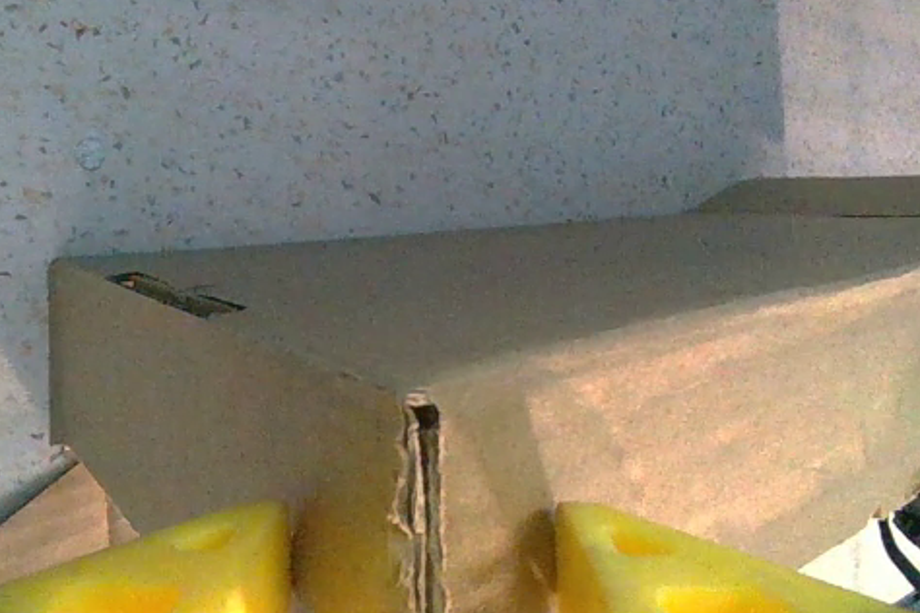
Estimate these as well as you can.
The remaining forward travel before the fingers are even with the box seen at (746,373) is 3 cm.
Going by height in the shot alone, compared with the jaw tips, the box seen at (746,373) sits higher.
